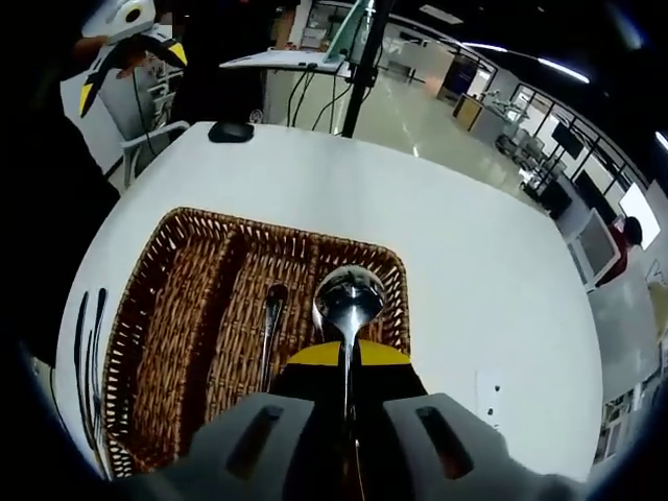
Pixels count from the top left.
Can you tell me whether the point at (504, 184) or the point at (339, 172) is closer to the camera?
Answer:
the point at (339, 172)
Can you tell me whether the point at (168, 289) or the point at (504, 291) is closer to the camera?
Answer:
the point at (168, 289)
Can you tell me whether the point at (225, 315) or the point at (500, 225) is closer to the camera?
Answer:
the point at (225, 315)
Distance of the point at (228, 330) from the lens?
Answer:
7 inches
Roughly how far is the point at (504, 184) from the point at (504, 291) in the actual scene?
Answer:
140 inches
